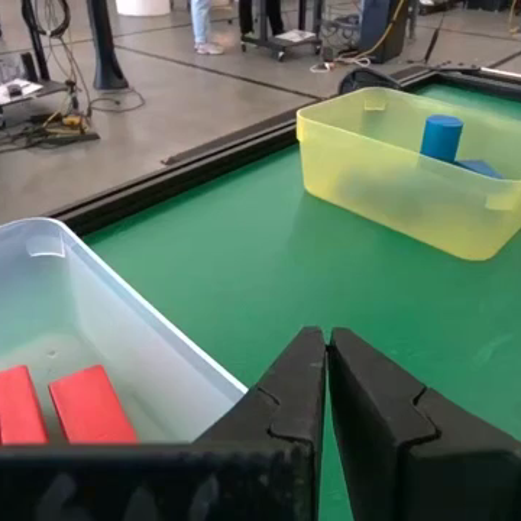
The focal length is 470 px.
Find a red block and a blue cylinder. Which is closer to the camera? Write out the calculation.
Red block: pixel (93, 417), depth ≈ 18.5 cm
Blue cylinder: pixel (443, 125), depth ≈ 34.1 cm
Comparison: 18.5 < 34.1
Closer: red block
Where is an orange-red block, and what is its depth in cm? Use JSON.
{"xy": [22, 426], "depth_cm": 18.3}
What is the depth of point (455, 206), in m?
0.330
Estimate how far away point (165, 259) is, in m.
0.331
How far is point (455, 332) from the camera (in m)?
0.290
